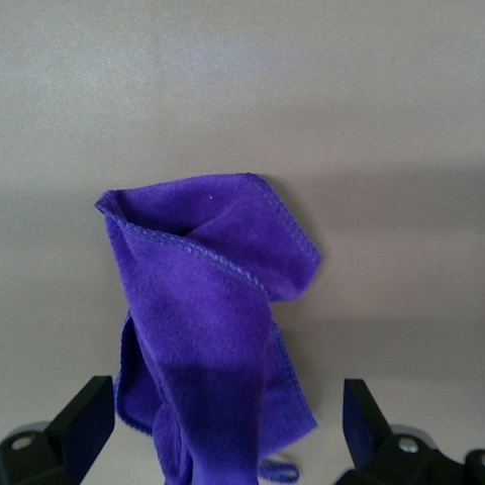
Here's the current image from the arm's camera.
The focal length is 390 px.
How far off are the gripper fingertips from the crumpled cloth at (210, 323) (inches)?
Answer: 1.2 inches
